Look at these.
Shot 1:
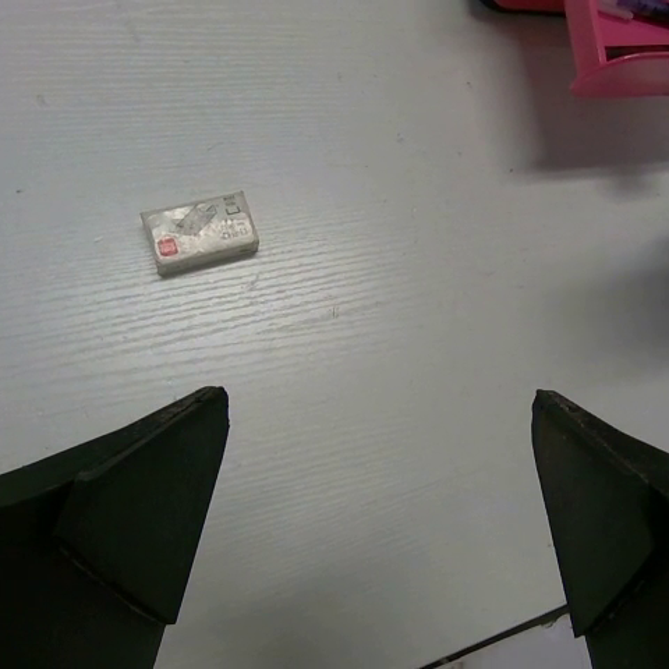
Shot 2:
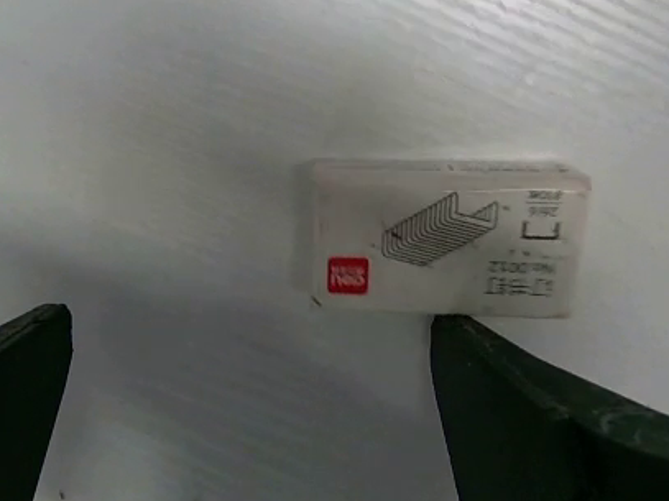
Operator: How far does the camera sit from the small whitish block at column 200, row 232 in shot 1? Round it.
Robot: 28 cm.
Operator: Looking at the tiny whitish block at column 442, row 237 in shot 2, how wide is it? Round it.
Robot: 3 cm.
